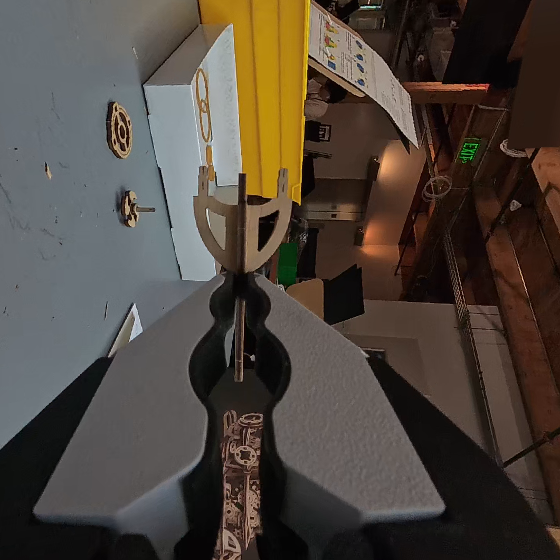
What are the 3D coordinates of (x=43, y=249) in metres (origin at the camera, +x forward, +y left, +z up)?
(0.176, 0.104, 0.012)

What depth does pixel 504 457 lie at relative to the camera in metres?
4.417

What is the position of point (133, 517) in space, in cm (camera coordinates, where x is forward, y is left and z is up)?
(6.0, 2.3, -3.6)

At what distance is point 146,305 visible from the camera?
0.301m

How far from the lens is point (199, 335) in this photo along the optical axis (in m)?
0.100

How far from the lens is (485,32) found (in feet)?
16.334

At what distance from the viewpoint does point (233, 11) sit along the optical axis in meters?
0.420

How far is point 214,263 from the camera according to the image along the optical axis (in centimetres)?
37.9

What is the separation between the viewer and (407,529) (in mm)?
61

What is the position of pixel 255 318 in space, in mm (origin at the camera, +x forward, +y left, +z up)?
(129, 9, -13)

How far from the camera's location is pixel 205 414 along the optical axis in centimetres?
7.8

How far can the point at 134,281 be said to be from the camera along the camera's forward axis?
0.917ft
